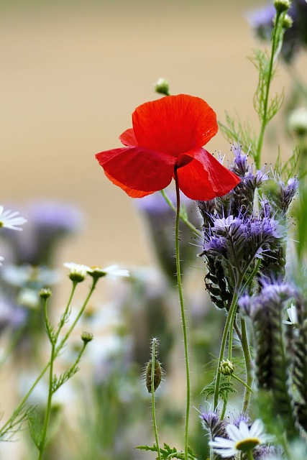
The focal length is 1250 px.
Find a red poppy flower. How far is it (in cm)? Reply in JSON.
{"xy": [169, 150], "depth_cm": 61.6}
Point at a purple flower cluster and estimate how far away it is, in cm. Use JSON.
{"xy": [244, 231], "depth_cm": 58.9}
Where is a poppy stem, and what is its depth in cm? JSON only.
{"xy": [182, 313], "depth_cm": 59.8}
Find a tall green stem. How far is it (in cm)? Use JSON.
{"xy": [266, 95], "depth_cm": 70.8}
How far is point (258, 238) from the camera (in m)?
0.59
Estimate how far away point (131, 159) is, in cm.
60.9
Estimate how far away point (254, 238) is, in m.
0.59
